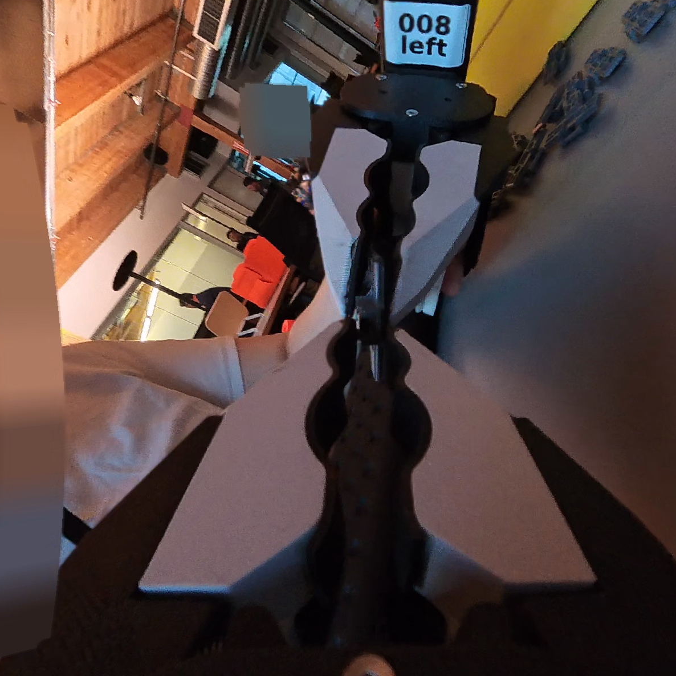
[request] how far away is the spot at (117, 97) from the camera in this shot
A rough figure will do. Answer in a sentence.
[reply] The estimated depth of the spot at (117, 97) from the camera is 538 centimeters.
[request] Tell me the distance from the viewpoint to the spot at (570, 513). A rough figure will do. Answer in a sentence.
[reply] By my estimate, the spot at (570, 513) is 7 centimeters from the camera.
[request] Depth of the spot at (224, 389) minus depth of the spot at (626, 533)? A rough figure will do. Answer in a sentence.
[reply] The extra depth of the spot at (224, 389) over the spot at (626, 533) is 41 centimeters.
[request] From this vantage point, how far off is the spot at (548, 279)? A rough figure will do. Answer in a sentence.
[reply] The camera sees the spot at (548, 279) at a depth of 21 centimeters.
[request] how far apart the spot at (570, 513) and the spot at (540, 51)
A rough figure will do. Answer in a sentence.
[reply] Between the spot at (570, 513) and the spot at (540, 51), the distance is 37 centimeters.
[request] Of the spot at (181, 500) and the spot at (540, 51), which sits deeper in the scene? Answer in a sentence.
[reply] Looking at the spot at (181, 500) and the spot at (540, 51), the one further back is the spot at (540, 51).
